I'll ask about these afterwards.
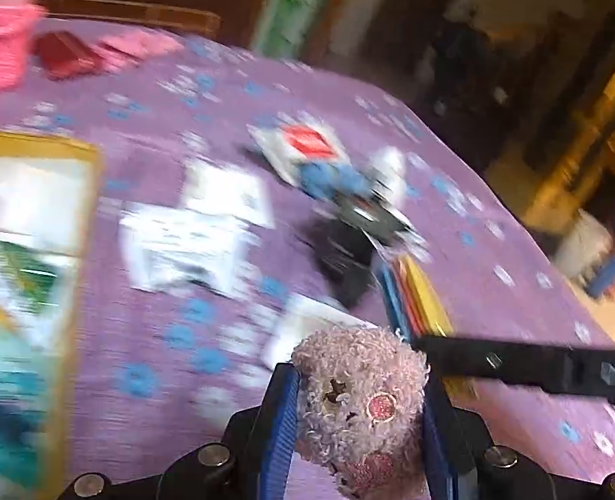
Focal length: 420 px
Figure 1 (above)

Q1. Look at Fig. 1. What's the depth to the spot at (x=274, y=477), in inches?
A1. 3.1

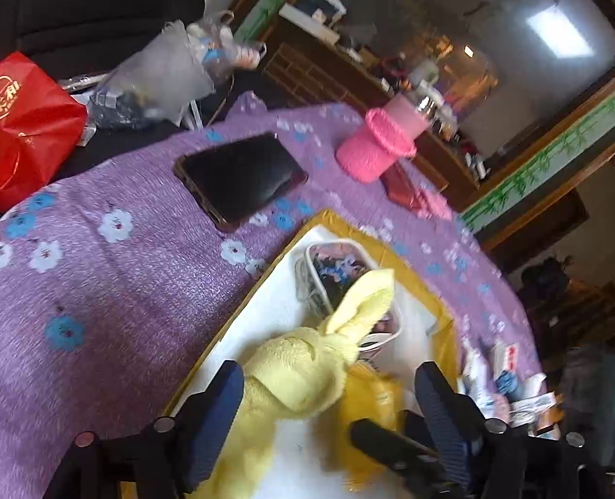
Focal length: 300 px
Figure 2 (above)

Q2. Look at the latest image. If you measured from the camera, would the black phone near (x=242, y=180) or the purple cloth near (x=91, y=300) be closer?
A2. purple cloth

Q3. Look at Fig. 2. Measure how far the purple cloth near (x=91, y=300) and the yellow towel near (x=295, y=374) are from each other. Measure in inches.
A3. 4.7

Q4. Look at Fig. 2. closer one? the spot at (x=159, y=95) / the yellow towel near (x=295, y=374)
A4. yellow towel near (x=295, y=374)

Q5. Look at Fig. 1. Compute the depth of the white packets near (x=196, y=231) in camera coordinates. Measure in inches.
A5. 11.7

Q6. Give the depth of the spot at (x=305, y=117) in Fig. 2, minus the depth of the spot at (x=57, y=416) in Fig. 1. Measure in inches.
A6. 11.8

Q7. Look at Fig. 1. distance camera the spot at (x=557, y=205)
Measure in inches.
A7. 84.1

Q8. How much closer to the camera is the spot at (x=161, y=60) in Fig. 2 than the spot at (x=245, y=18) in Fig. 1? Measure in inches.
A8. 24.0

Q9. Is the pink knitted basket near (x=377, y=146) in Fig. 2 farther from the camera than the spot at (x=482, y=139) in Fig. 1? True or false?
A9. false

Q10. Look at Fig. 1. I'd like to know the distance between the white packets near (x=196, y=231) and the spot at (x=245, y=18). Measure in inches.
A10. 45.5

